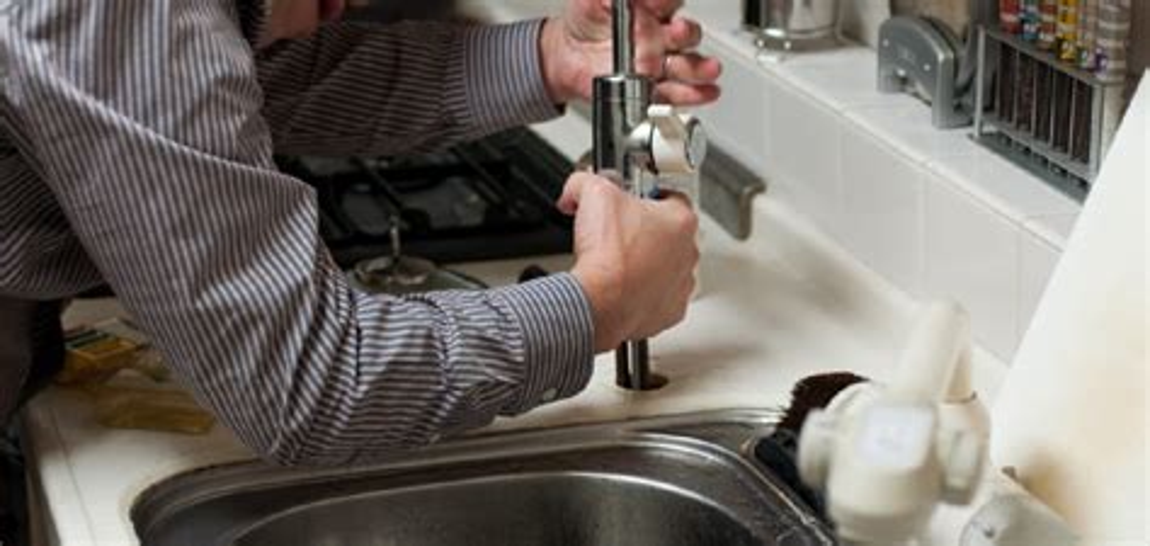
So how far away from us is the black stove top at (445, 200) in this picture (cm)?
Approx. 280.1 cm.
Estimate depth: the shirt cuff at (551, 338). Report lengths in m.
Approx. 2.189 m.
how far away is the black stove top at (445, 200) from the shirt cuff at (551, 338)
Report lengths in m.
Approx. 0.629 m.
